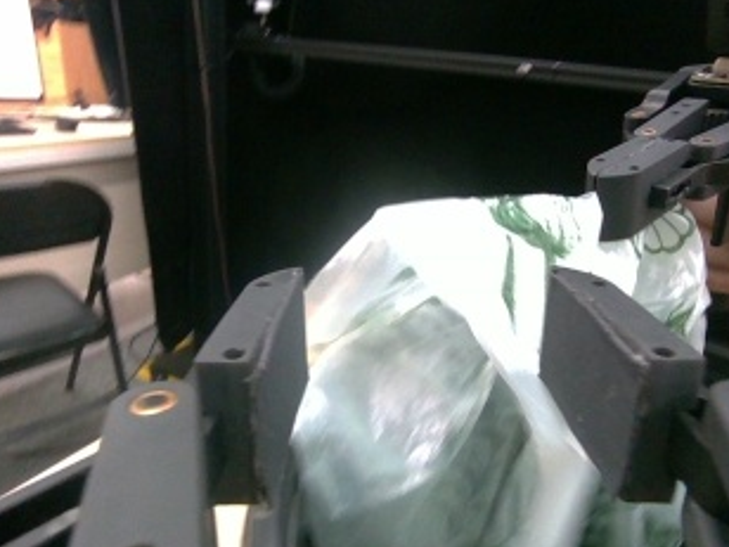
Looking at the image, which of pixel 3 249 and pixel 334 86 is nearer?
pixel 3 249

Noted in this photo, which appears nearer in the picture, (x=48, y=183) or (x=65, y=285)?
(x=48, y=183)

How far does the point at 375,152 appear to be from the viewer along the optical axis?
4.668ft

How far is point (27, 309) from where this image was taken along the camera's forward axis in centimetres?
120.6

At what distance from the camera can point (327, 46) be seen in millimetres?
1354

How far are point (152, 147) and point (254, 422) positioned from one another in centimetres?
149.1

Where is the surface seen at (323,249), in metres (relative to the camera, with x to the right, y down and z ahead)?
(-0.128, -0.074, 1.610)

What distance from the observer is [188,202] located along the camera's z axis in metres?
1.552

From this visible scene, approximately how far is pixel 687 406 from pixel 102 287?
1377 millimetres

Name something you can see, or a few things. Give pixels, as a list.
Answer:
- bag (431,441)

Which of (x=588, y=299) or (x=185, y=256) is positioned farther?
(x=185, y=256)

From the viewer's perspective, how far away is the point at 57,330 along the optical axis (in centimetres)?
115.2

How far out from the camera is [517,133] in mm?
1213

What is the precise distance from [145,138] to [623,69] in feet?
3.863

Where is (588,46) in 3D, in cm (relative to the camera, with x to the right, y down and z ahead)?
(48.2, -49.0, 108.8)

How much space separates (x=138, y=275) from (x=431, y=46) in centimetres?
137.2

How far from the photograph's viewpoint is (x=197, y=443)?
2.47 inches

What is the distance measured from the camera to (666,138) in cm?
19.6
